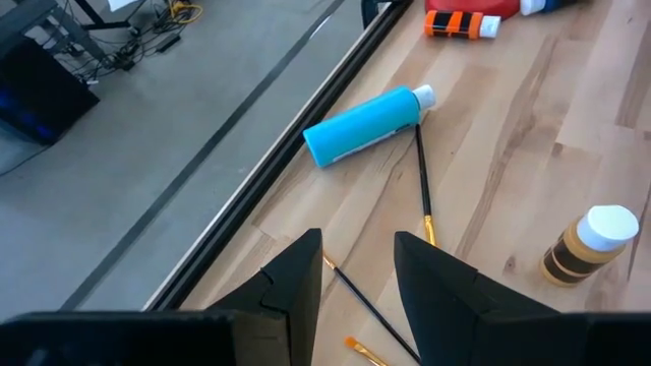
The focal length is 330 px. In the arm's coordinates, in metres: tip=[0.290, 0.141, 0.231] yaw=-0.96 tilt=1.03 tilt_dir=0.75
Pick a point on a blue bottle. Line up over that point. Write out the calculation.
Blue bottle: pixel (371, 122)
Spot straight below the gripper: (398, 364)
Error right in the image ≈ 0.004 m
Error up in the image ≈ 0.240 m
Image right, in the arm's axes = (cos(yaw), sin(yaw)) = (cos(-0.96), sin(-0.96)) = (0.574, -0.819)
Image up, in the arm's axes = (-sin(yaw), cos(yaw)) = (0.819, 0.574)
Move = error right × image right + error up × image up = 0.004 × (0.574, -0.819) + 0.240 × (0.819, 0.574) = (0.199, 0.134) m
Target = tip + move = (0.290, 0.141) + (0.199, 0.134) = (0.489, 0.275) m
Distance to move = √(0.199² + 0.134²) = 0.240 m
Already lined up (within 0.02 m)? 0.240 ≥ 0.02, so no
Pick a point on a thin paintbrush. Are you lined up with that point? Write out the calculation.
Thin paintbrush: pixel (342, 276)
Spot straight below the gripper: (398, 364)
Error right in the image ≈ -0.045 m
Error up in the image ≈ 0.080 m
Image right, in the arm's axes = (cos(yaw), sin(yaw)) = (cos(-0.96), sin(-0.96)) = (0.574, -0.819)
Image up, in the arm's axes = (-sin(yaw), cos(yaw)) = (0.819, 0.574)
Move = error right × image right + error up × image up = -0.045 × (0.574, -0.819) + 0.080 × (0.819, 0.574) = (0.040, 0.083) m
Target = tip + move = (0.290, 0.141) + (0.040, 0.083) = (0.330, 0.224) m
Distance to move = √(0.040² + 0.083²) = 0.092 m
Lined up (within 0.02 m)? 0.092 ≥ 0.02, so no
